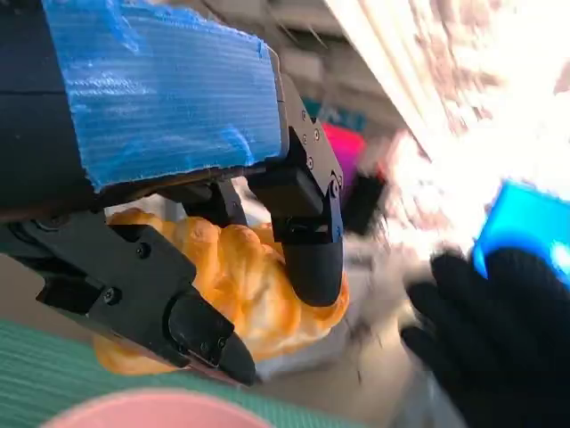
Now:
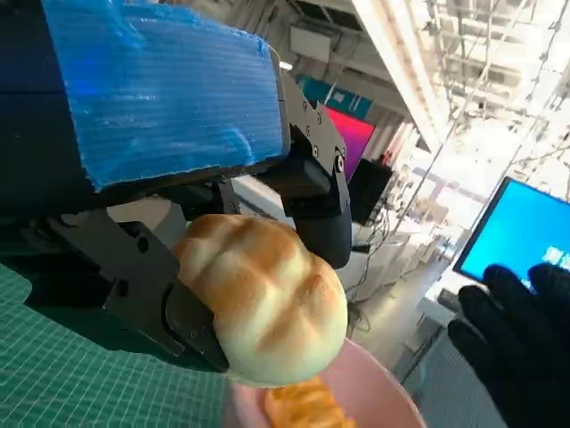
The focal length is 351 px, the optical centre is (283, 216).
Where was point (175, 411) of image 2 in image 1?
out of view
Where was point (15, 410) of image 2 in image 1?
out of view
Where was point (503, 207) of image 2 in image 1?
[503, 211]
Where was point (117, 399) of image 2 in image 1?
out of view
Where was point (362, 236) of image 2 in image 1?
[362, 252]
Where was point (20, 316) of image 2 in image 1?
out of view
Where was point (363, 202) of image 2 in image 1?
[361, 217]
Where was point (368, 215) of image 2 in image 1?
[367, 229]
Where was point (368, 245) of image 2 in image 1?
[370, 261]
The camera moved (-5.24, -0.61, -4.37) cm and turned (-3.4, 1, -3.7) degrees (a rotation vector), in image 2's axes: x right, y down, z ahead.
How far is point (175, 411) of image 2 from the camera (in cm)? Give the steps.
Same point in image 1: out of view, so can't triangulate
Depth by eye ≈ 33.2 cm
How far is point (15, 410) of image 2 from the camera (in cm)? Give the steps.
Same point in image 1: out of view, so can't triangulate
Depth by eye ≈ 26.4 cm
